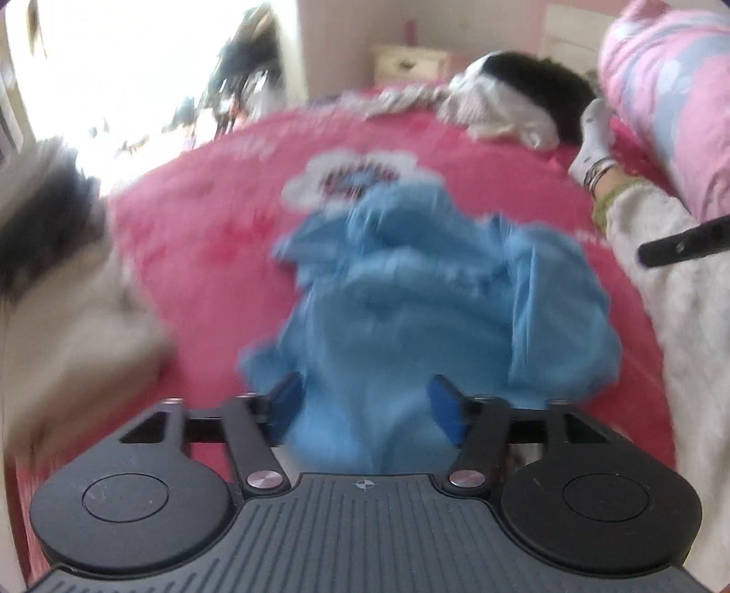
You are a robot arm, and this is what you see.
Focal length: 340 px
Which has the larger depth value, the red bed cover at column 219, row 256 or the point at column 605, row 127? It's the point at column 605, row 127.
Which has the larger depth value, the point at column 336, row 522 or the point at column 204, row 225? It's the point at column 204, row 225.
Which has the larger depth value, the point at column 497, row 135 or the point at column 592, row 118? It's the point at column 497, row 135.
Which has the larger depth value, the point at column 652, row 391 or the point at column 446, row 177? It's the point at column 446, row 177.
Compute the norm of the vector from the point at column 497, row 135 to the red bed cover at column 219, row 256. I'd say 584 mm.
